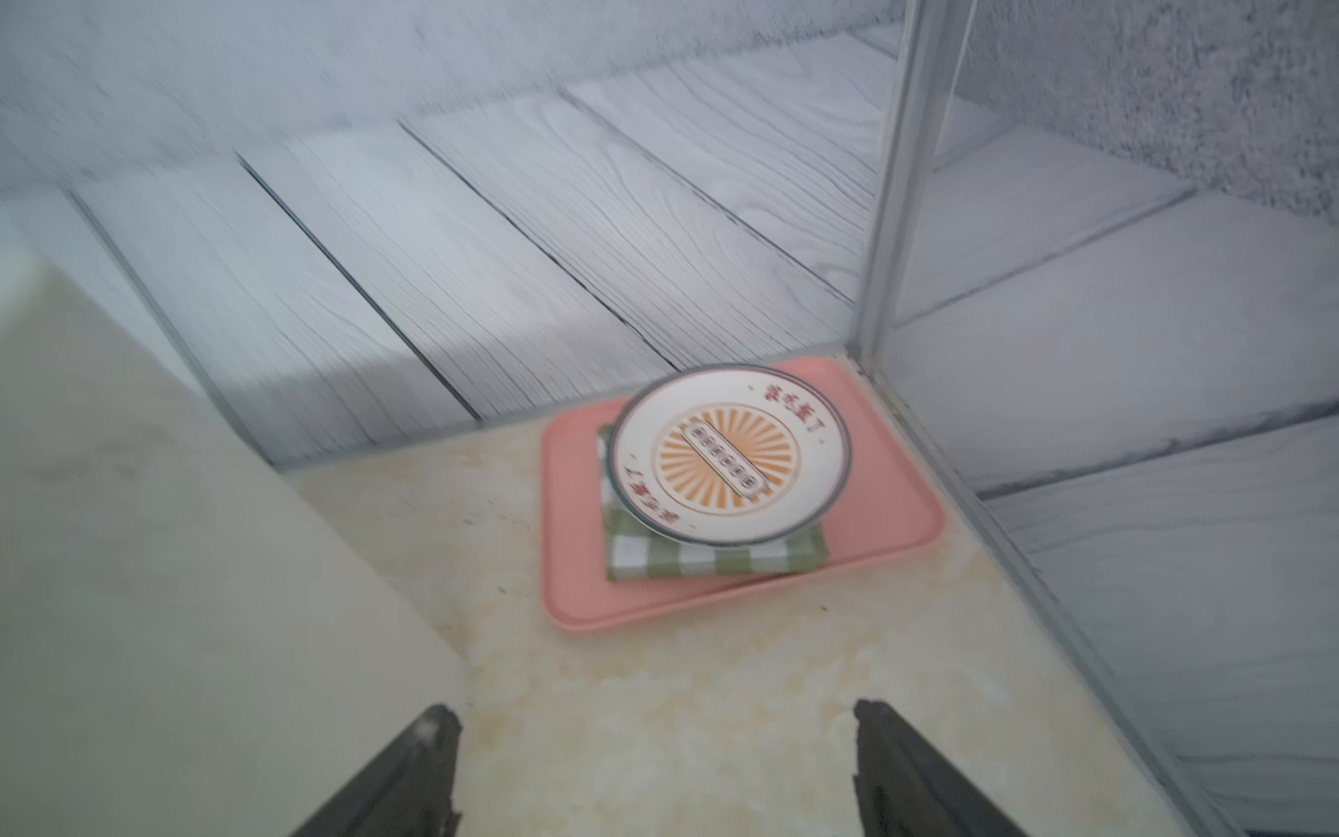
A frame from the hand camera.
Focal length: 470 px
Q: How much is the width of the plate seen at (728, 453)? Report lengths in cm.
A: 18.7 cm.
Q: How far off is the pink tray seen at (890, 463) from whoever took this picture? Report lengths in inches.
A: 15.0 in.
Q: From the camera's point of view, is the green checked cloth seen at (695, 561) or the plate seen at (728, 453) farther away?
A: The plate.
